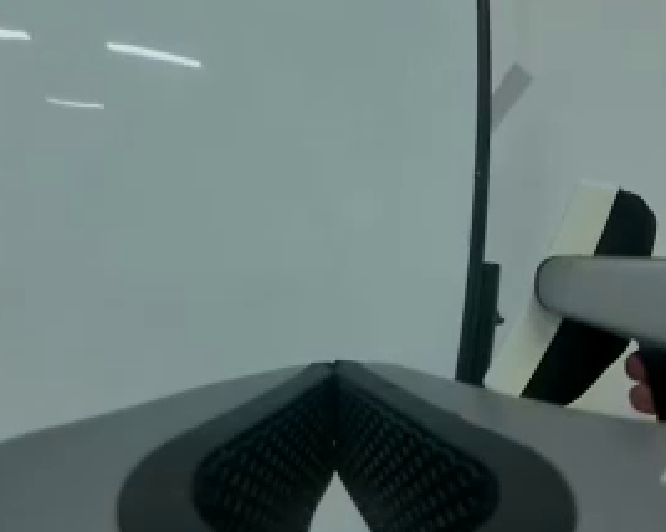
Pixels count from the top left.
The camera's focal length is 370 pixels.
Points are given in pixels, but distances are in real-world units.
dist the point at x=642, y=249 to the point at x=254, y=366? About 25.5 cm.
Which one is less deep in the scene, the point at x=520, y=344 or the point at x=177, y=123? Should be the point at x=520, y=344.
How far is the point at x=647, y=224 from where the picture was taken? Somewhere near 14.4 cm.
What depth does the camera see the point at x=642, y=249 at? The camera is 14.7 cm from the point at x=642, y=249.
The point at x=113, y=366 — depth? Somewhere near 24.0 cm.
